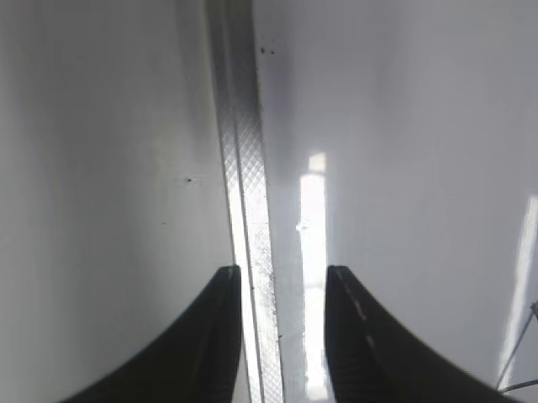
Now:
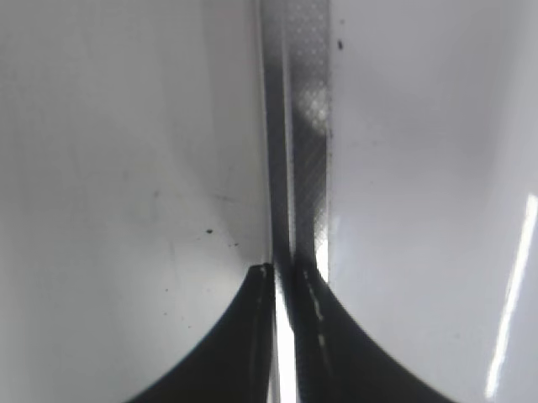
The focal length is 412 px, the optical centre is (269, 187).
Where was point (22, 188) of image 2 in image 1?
[85, 152]
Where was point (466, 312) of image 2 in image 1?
[383, 243]
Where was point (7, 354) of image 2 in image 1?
[68, 269]
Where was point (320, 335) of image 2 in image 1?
on the gripper
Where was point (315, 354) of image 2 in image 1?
on the gripper
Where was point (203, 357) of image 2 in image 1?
on the gripper
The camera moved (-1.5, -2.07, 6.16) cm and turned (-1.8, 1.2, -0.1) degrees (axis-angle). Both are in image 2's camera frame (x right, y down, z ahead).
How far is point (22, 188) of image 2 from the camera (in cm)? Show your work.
In image 1: (85, 152)
Lens distortion: small
Corrected for the turn = (85, 152) rotated by (1.8, -1.2, 0.1) degrees = (74, 138)
Parallax in x = 74 - 22 = 52 px
Pixels from centre = 74 - 269 = -195 px
Depth = (focal length * move right - pixels from centre * move ahead) / parallax = (412 * (-1.5) - (-195) * 6.16) / 52 = (-618 - (-1201.2)) / 52 = 583.2 / 52 = 11.2 cm
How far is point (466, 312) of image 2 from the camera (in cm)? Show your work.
In image 1: (383, 243)
Lens distortion: small
Corrected for the turn = (383, 243) rotated by (1.8, -1.2, 0.1) degrees = (373, 230)
Parallax in x = 373 - 466 = -93 px
Pixels from centre = 373 - 269 = 104 px
Depth = (focal length * move right - pixels from centre * move ahead) / parallax = (412 * (-1.5) - 104 * 6.16) / (-93) = (-618 - 640.64) / (-93) = -1258.64 / (-93) = 13.5 cm
